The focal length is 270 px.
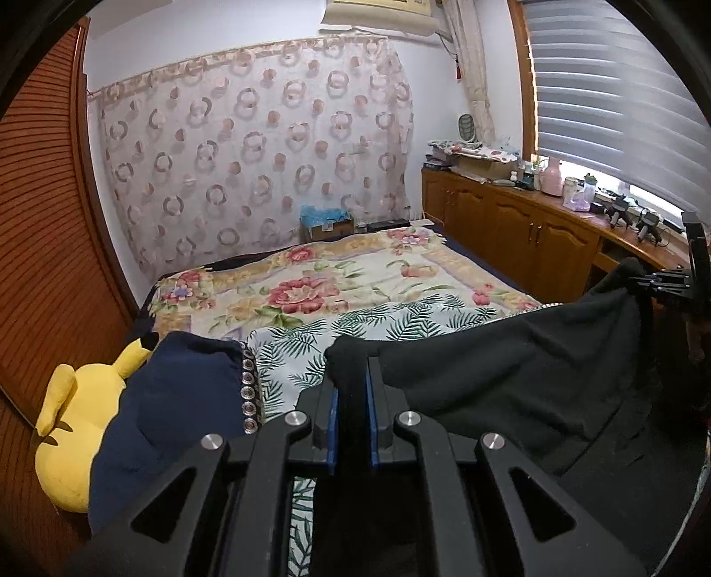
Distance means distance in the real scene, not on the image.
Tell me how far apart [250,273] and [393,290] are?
627 mm

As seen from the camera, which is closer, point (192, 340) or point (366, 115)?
point (192, 340)

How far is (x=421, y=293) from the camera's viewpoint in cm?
94.4

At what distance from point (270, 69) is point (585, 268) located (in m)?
2.178

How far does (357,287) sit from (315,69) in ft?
5.174

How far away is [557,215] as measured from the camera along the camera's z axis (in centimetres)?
104.9

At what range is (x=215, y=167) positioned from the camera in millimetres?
1500

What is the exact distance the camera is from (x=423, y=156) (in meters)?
1.974

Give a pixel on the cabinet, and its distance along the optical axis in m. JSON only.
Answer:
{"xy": [511, 209], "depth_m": 1.338}

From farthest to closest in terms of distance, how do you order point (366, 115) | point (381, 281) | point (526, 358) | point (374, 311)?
1. point (366, 115)
2. point (381, 281)
3. point (374, 311)
4. point (526, 358)

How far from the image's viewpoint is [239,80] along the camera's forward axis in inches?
49.14

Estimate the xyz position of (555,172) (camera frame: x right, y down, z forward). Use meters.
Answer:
(1.199, -0.725, 1.173)

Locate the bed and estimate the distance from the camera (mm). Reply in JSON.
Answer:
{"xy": [400, 266], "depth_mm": 1118}

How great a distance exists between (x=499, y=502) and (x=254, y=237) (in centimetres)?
199.4

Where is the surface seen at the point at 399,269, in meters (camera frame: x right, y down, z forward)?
(0.186, -0.104, 1.103)

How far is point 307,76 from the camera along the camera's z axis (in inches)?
54.73

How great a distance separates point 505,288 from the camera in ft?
3.020

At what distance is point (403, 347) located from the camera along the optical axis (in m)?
0.135

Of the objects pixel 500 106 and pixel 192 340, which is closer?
pixel 192 340

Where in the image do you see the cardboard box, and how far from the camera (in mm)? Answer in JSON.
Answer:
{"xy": [328, 229], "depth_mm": 1773}
